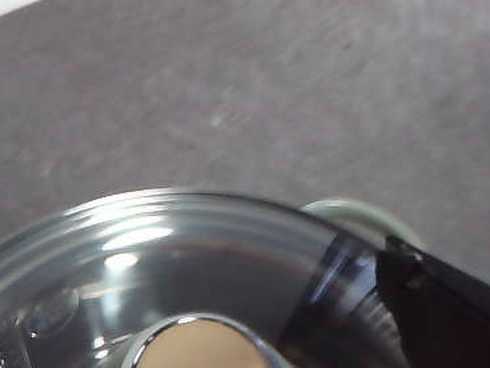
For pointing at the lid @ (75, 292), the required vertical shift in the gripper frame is down.
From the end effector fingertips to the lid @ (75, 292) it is 16.3 cm.
